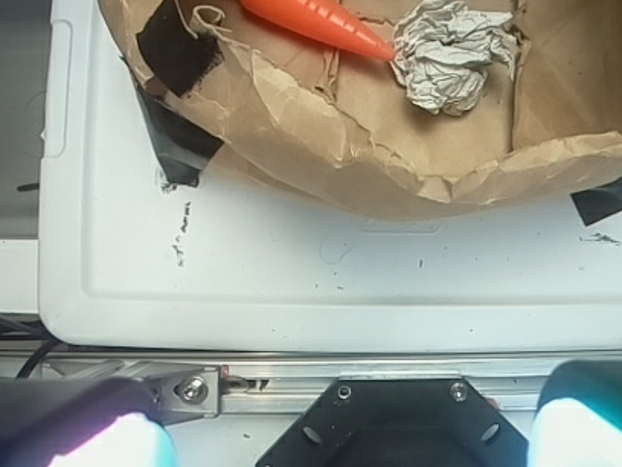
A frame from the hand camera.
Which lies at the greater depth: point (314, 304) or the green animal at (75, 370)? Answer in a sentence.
I don't see the green animal anywhere in the frame.
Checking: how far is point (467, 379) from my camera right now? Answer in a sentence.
As far as I can tell, point (467, 379) is 27.0cm from the camera.
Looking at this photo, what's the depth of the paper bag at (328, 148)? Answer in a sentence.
The distance between the lens and the paper bag at (328, 148) is 16.0cm.
